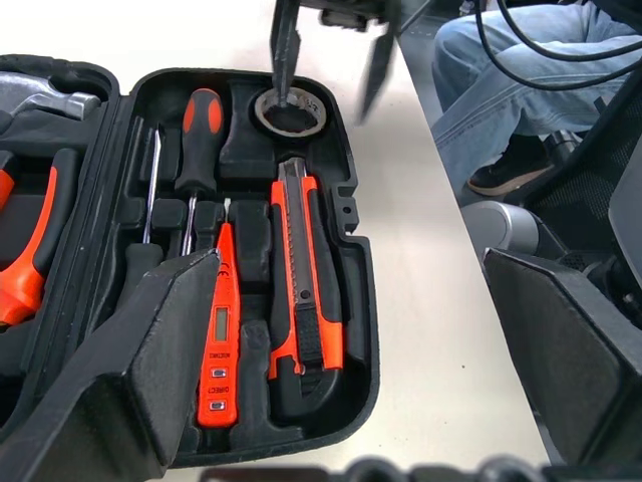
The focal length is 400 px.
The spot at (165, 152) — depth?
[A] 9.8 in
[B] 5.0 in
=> A
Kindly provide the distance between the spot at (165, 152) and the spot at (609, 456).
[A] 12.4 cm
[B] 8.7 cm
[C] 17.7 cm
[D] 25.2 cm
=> D
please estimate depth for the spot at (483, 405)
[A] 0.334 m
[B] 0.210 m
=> B
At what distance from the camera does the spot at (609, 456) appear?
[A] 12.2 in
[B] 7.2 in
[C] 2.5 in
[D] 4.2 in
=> C
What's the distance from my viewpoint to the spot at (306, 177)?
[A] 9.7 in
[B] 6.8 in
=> A
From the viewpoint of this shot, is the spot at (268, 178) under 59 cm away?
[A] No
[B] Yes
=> B
